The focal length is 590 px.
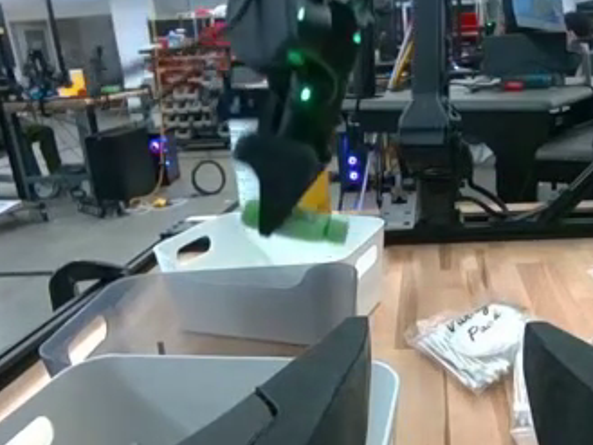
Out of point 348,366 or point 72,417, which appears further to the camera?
point 72,417

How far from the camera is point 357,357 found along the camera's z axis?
0.288 feet

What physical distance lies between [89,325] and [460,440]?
0.270 m

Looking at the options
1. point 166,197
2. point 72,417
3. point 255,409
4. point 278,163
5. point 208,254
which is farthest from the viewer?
point 166,197

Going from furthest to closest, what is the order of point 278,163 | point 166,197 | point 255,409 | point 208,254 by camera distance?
point 166,197 → point 208,254 → point 278,163 → point 255,409

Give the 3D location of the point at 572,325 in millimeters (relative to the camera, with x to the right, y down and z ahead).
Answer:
(238, 89, 471)

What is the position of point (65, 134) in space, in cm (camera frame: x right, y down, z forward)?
(-160.2, -62.0, 447.4)

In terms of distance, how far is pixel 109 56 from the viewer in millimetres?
4509

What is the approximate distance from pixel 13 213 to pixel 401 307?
3.833 metres

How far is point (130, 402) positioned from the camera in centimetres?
34.1

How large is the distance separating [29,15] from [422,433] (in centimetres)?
479.7

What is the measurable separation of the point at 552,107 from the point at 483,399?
0.715 meters

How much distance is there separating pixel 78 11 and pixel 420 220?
4322 mm

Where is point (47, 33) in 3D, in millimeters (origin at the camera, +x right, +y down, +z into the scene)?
(-1691, -1308, 4413)

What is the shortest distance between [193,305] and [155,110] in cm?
406.2

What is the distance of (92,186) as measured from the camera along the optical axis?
386.7 cm

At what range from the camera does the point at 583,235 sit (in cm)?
67.2

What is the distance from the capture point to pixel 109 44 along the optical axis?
4492 millimetres

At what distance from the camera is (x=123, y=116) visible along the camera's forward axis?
441.2 centimetres

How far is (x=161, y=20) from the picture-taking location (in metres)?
4.347

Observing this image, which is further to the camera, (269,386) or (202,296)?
(202,296)

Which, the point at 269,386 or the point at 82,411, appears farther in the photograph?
the point at 82,411

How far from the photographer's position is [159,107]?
435.3 cm
